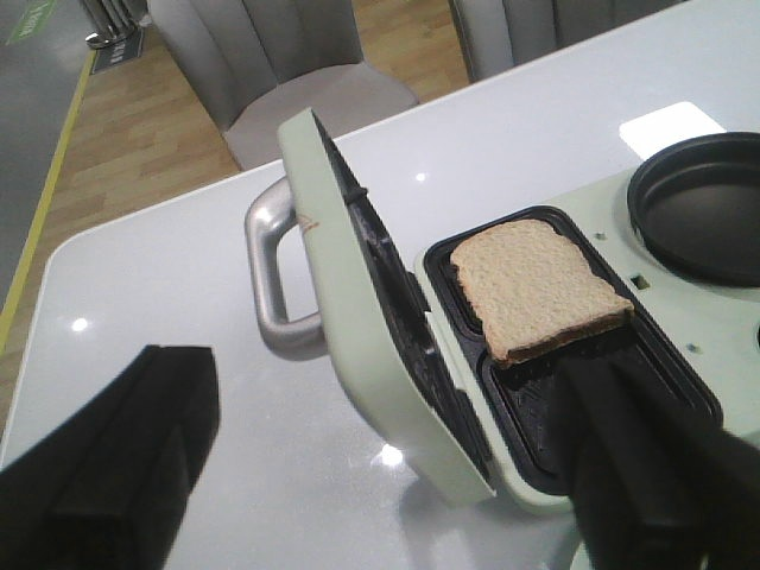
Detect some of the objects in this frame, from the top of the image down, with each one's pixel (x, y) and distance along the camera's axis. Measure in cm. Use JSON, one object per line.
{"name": "gray chair", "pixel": [253, 65], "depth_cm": 155.0}
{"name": "black round pan", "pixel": [695, 203], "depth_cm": 49.8}
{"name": "bread slice", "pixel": [533, 292], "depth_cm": 45.4}

